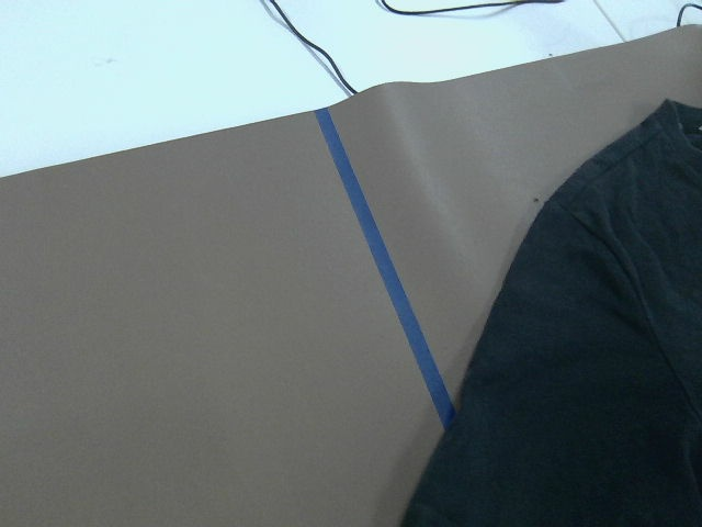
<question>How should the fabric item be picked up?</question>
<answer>Pinch an edge and lift gently.</answer>
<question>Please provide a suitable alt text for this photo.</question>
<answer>A dark garment lies on a brownish-grey surface marked with a blue stripe, with thin black cables on a white area beyond.</answer>
<question>Work out how far point [600, 40] is from the camera's viewpoint.</question>
<answer>~589 millimetres.</answer>
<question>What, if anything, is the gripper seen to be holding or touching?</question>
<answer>No gripper is visible in the photo, and nothing is seen being held.</answer>
<question>How far away from the viewer does the spot at [592, 362] sit?</question>
<answer>~309 millimetres.</answer>
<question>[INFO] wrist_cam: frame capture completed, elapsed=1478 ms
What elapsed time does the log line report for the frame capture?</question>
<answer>The log line reports an elapsed time of 1478 ms.</answer>
